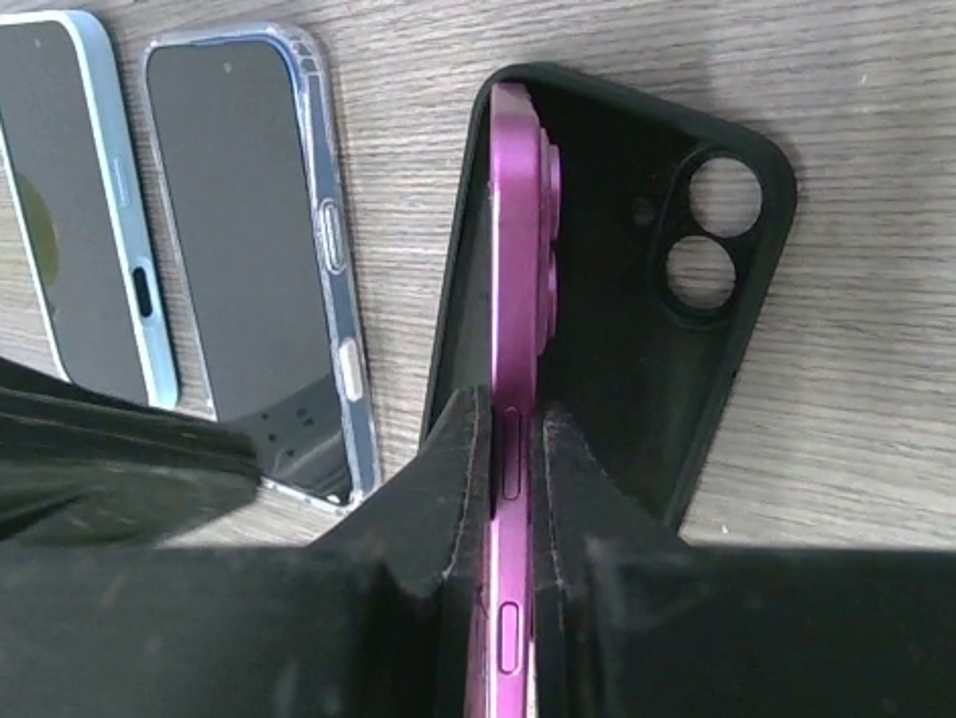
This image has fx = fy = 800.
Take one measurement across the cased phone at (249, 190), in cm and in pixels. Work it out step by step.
Physical size ~ 14.8 cm
Edges: (228, 27), (289, 486)
Size in pixels = sqrt((289 - 228)**2 + (486 - 27)**2) = 463 px
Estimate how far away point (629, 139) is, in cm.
17.1
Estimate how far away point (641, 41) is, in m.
0.166
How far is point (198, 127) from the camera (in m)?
0.238
